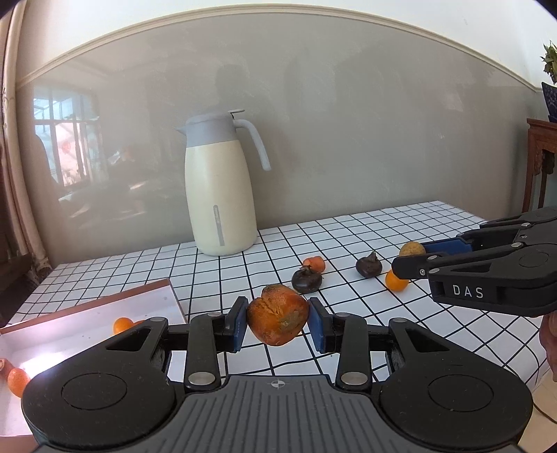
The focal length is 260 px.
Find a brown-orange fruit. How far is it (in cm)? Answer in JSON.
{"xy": [277, 315], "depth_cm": 13.3}
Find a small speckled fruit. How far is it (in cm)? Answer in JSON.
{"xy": [413, 247], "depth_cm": 19.6}
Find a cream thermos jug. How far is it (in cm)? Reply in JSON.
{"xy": [219, 194], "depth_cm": 46.0}
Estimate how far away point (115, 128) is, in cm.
48.6
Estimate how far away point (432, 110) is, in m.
0.622
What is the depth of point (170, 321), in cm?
32.3
